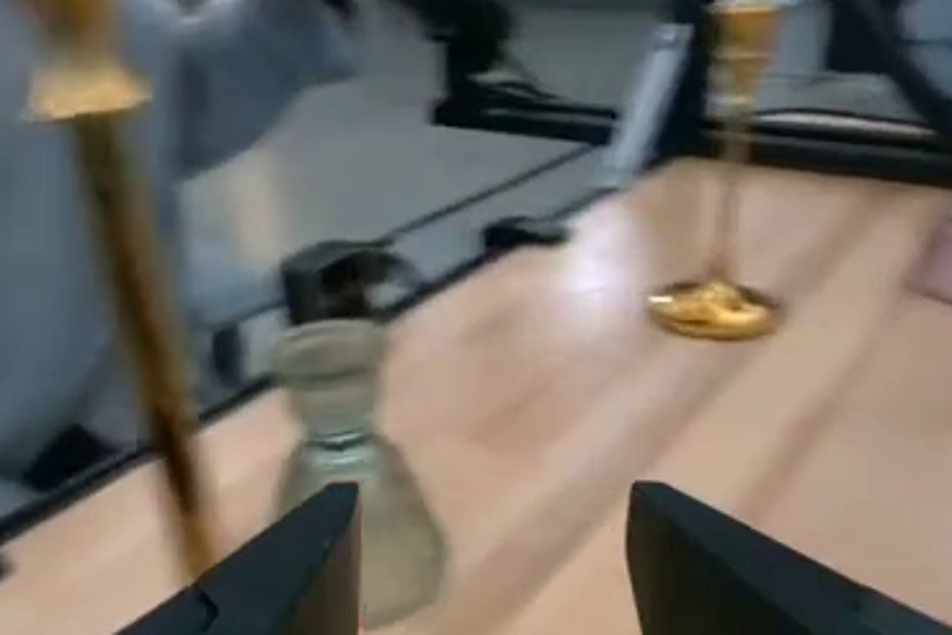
the gold candlestick at pixel (710, 305) distance from lens ... 0.45 m.
end effector lateral offset to the gold candlestick at pixel (710, 305) ... Right 0.15 m.
